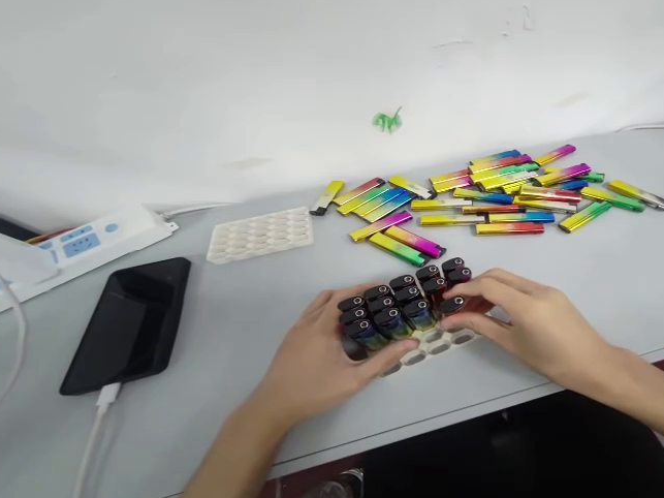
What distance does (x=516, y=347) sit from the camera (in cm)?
21.3

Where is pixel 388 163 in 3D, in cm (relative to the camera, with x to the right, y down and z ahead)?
(7.7, -16.2, 46.2)

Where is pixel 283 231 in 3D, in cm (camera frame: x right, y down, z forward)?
(-5.3, -3.1, 45.7)

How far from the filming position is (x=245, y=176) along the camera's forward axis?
520 mm

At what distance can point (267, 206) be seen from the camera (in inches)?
20.71

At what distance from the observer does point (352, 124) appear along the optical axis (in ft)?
1.41

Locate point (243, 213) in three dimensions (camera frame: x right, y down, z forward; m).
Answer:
(-0.115, -0.070, 0.539)

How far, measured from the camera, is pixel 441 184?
42.9cm

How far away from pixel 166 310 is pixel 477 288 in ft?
1.11

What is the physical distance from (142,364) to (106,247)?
207 mm

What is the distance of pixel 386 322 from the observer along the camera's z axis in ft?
0.85

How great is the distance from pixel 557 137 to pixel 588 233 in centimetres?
24.5

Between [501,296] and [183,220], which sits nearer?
[501,296]

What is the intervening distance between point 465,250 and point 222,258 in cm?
28.6

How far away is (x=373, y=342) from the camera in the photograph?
0.32 meters

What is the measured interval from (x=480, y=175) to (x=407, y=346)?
297mm

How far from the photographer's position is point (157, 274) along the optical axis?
19.01 inches

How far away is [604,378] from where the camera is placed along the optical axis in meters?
0.18

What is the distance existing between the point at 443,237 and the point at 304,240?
0.553ft
